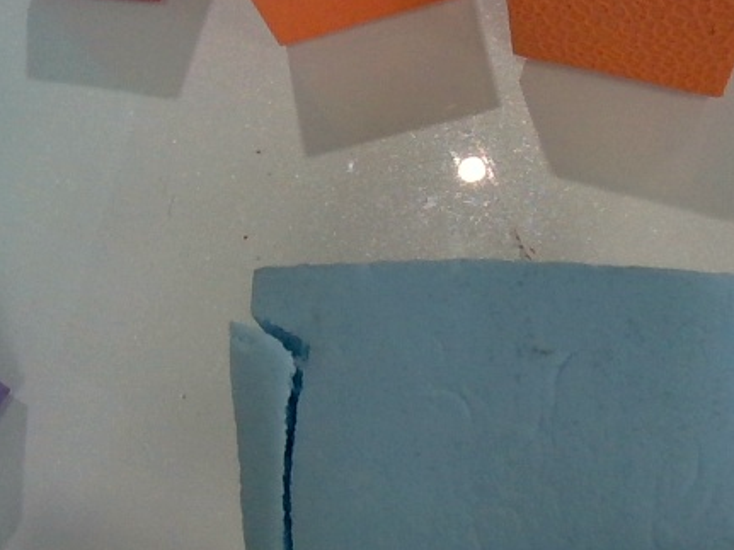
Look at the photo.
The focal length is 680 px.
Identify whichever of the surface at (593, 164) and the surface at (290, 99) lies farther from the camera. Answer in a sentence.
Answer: That's the surface at (290, 99).
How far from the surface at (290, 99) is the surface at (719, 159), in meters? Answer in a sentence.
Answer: My estimate is 0.129 m.
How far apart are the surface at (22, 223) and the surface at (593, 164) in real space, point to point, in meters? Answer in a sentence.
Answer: My estimate is 0.185 m.
